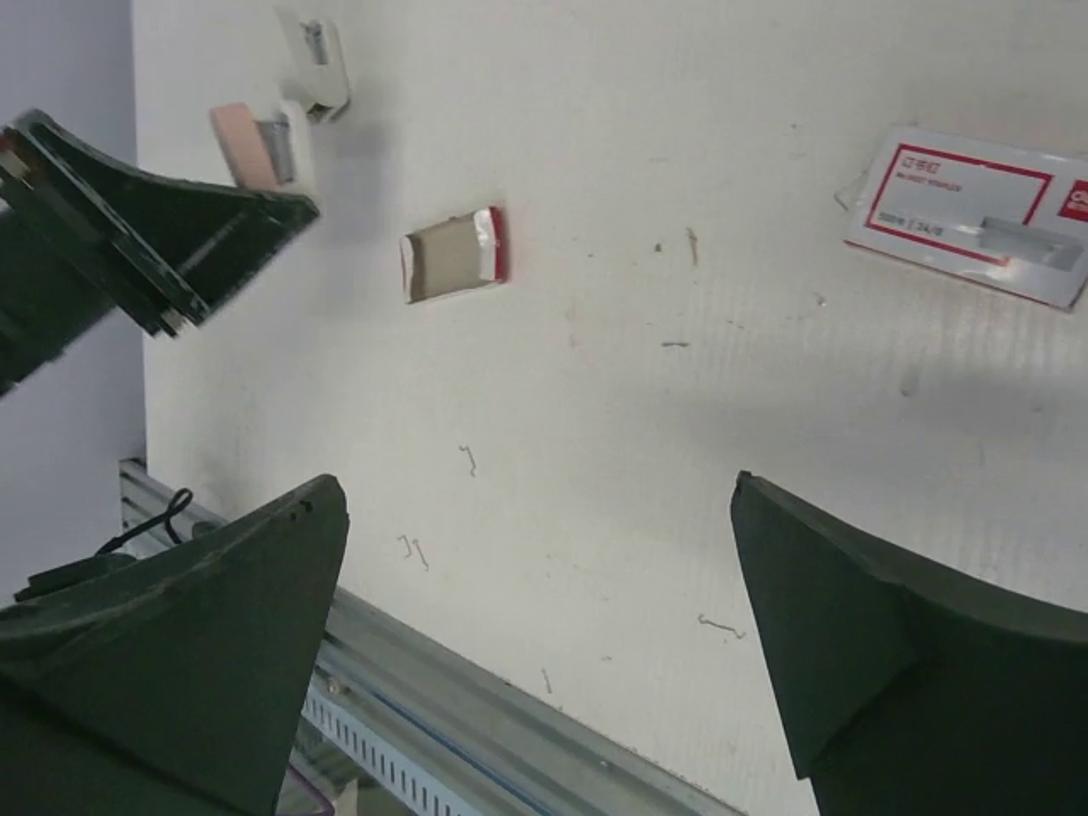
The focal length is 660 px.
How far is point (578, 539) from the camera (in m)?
0.322
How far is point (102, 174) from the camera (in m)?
0.271
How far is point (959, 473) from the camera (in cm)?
21.6
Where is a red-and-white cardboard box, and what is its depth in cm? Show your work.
Pixel: (988, 213)
Edges: (960, 276), (1000, 144)
Span in pixels = √((1000 − 960)² + (276 − 144)²) = 138 px
Actual span ≈ 3.8 cm
Distance = focal length × actual span / span in pixels = 660 × 3.8 / 138 = 18.2 cm
